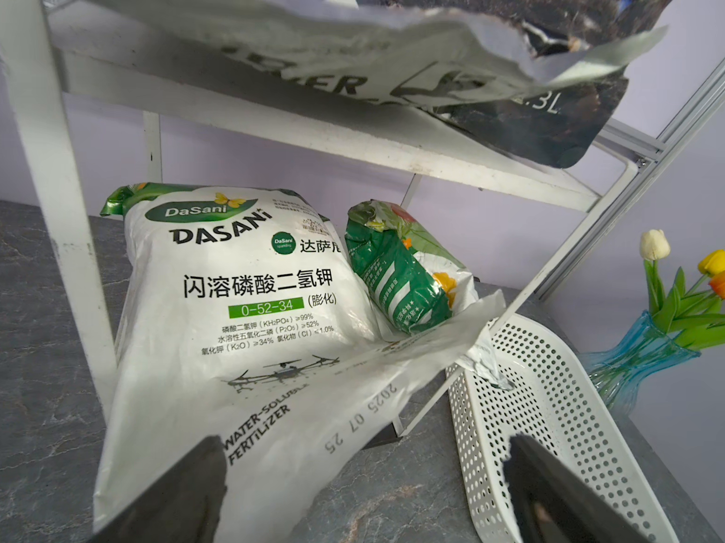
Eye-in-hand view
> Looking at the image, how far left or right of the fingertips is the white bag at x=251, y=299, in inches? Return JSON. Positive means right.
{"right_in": -3.0}
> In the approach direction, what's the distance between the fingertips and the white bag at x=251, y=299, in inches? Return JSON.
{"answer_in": 4.9}
